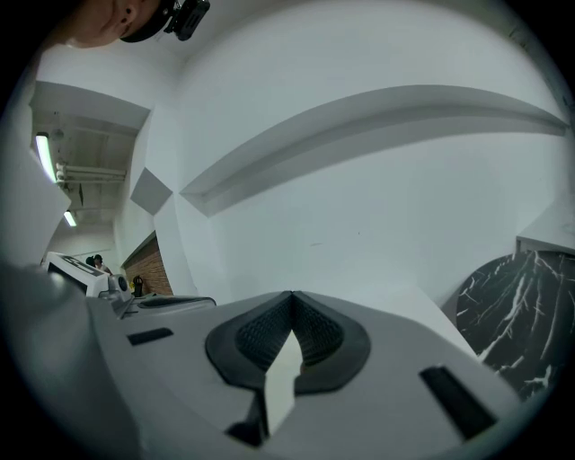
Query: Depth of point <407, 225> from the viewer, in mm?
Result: It's 419 mm away.
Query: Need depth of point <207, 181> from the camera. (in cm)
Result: About 60.5 cm from the camera.
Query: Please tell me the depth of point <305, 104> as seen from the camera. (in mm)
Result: I'd estimate 341 mm.
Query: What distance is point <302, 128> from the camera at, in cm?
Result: I'd estimate 43.3 cm.
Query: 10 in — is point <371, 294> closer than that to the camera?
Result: no
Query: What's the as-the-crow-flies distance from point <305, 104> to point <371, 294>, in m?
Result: Straight line: 0.743 m.
